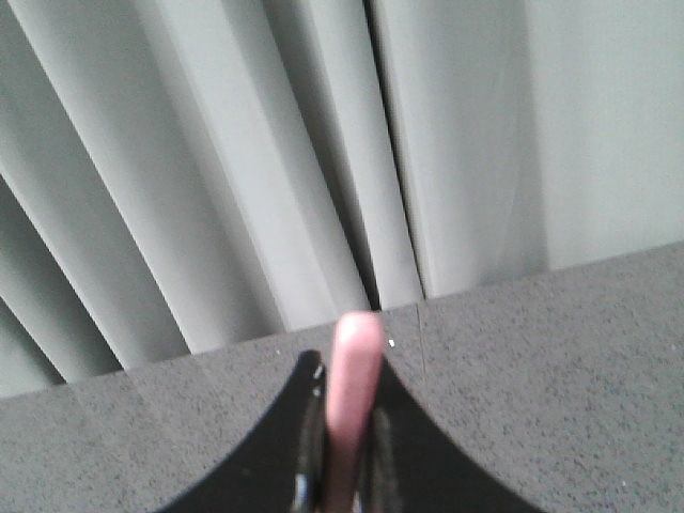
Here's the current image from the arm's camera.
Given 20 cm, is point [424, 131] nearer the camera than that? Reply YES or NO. NO.
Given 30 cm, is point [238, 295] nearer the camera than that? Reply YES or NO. NO.
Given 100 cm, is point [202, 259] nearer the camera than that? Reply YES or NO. YES.
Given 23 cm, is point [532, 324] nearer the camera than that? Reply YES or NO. NO.
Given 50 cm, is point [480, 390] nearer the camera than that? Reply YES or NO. YES.
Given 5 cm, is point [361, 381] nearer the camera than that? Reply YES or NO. NO.
